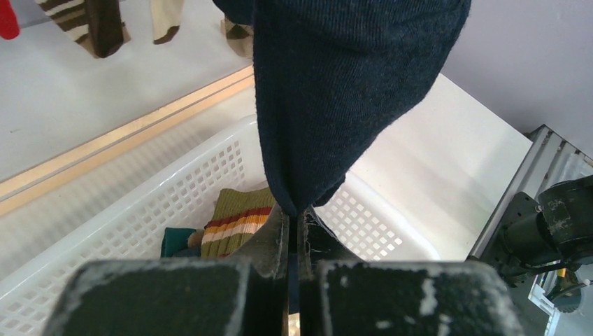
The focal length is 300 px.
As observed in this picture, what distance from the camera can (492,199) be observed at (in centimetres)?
48.7

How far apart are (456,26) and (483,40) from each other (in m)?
0.658

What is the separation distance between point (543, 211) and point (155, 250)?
446 millimetres

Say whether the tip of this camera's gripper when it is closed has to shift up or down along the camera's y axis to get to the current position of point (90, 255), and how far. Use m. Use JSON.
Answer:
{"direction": "down", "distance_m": 0.053}

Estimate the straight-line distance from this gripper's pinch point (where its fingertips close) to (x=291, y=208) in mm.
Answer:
33

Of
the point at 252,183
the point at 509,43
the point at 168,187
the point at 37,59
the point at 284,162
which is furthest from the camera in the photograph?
the point at 509,43

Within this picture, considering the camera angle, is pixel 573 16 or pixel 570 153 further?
pixel 570 153

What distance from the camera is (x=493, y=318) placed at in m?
0.030

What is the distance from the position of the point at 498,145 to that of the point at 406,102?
0.578 m

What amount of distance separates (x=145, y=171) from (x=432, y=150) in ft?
1.465

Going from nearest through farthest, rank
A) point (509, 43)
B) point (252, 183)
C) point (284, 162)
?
1. point (284, 162)
2. point (252, 183)
3. point (509, 43)

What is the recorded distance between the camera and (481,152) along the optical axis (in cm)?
53.7

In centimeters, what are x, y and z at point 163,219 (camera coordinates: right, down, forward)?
(-13.2, 5.0, 29.5)

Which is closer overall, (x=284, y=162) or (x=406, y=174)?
(x=284, y=162)

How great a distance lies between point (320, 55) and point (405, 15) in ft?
0.069

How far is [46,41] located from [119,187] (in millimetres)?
288

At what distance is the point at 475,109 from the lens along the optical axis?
59.6cm

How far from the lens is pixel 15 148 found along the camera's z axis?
365 mm

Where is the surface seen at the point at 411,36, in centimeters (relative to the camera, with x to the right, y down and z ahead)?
(2.8, -3.2, 7.3)

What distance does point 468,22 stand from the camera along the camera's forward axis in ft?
1.957

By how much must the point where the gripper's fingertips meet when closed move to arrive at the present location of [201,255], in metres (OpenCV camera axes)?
(-0.087, 0.062, 0.127)

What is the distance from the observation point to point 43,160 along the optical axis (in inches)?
14.32

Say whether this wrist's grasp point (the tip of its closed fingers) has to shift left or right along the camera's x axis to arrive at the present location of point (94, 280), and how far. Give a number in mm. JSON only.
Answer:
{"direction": "left", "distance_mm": 21}

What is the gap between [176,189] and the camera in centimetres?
28.7

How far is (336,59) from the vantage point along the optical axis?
7.4 centimetres

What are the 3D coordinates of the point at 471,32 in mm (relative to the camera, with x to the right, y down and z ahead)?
(353, -277, 604)

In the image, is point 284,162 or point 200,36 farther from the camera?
point 200,36
